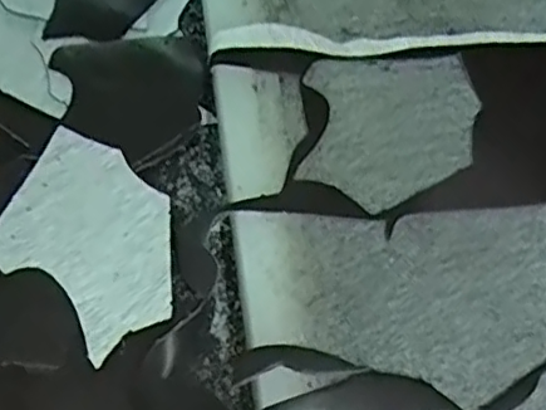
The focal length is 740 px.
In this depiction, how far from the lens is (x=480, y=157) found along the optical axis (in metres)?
0.44

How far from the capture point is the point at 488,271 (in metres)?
0.41

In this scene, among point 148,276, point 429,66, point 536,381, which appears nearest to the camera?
point 536,381

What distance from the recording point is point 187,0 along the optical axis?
542 millimetres

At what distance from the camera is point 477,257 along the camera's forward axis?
412 millimetres

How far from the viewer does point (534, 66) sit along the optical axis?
1.573 feet

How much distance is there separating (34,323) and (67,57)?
0.590 feet

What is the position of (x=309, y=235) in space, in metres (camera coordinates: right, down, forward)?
(0.020, 0.017, 0.407)

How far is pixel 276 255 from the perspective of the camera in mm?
399

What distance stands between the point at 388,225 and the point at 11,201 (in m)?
0.21

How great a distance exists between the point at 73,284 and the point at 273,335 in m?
0.12

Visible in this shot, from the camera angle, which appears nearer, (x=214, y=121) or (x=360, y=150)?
(x=360, y=150)

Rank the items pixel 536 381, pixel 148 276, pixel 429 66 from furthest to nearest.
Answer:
1. pixel 429 66
2. pixel 148 276
3. pixel 536 381

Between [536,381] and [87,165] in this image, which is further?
[87,165]

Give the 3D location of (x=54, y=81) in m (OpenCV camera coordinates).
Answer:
(-0.139, -0.079, 0.468)

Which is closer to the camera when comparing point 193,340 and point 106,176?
point 193,340

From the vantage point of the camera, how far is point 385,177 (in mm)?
435

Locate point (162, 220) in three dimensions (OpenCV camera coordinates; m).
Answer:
(-0.065, 0.009, 0.435)

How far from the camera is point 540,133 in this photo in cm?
45.4

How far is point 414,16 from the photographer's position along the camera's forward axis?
50.1cm

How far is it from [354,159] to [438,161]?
50 mm

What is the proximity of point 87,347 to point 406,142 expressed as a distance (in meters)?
0.22

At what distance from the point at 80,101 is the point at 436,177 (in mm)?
235
